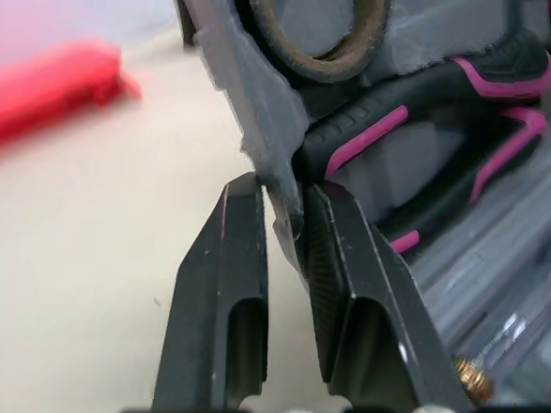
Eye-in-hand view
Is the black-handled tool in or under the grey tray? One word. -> In
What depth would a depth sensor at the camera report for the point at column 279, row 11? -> Its depth is about 8.1 centimeters.
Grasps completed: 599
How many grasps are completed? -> 599 grasps
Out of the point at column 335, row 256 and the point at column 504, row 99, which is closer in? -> The point at column 335, row 256 is the nearer one.
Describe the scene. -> Two dark gripper fingers are closed around the edge of a grey plastic tray or organizer holding several items, including a tool with black and pink handles and a round ring. The tray is over a pale surface. A blurry red object lies off to the left.
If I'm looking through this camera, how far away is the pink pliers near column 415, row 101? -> Somewhere near 10.1 centimeters.
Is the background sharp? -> No, the background is blurry, especially on the left side.
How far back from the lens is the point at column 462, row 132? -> The depth is 11.9 centimeters.
